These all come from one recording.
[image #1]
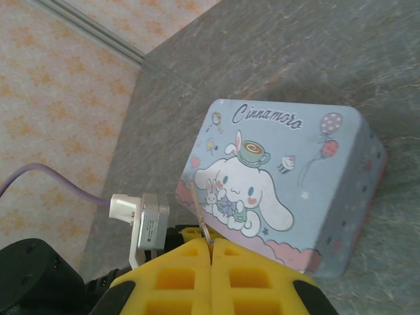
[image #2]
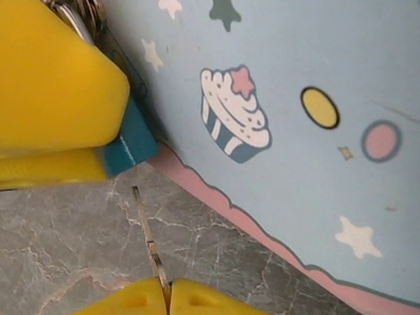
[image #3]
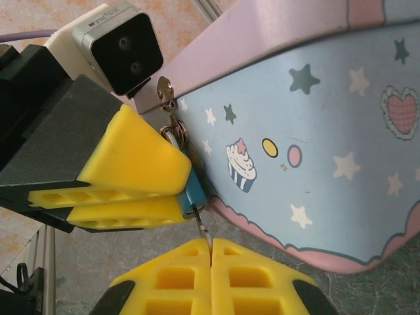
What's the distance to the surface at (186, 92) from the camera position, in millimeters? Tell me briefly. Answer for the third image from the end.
The camera is 513 millimeters from the surface at (186, 92).
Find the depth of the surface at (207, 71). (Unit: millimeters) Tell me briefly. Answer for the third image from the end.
Maybe 483 millimeters.
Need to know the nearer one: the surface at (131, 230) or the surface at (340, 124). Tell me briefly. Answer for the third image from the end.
The nearer one is the surface at (340, 124).
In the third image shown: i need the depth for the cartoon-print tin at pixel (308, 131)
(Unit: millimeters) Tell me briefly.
60 millimeters.
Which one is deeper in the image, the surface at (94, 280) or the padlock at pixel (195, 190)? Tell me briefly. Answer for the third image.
The surface at (94, 280), by depth.
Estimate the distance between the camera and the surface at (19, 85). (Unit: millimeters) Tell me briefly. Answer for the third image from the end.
Roughly 615 millimeters.
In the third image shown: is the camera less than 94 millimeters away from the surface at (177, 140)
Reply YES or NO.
NO.
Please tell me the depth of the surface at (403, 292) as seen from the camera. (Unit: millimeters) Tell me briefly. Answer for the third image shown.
129 millimeters or so.
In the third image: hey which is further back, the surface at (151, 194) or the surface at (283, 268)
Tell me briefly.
It's the surface at (151, 194).
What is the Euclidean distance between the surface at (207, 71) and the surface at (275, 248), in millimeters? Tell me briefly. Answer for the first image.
Looks like 376 millimeters.
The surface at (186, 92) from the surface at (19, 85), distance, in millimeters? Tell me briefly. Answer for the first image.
About 431 millimeters, straight-line.
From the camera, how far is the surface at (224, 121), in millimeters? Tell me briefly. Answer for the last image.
Roughly 88 millimeters.
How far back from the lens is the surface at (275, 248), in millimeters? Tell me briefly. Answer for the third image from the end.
The depth is 187 millimeters.
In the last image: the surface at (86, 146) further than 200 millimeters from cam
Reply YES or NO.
NO.
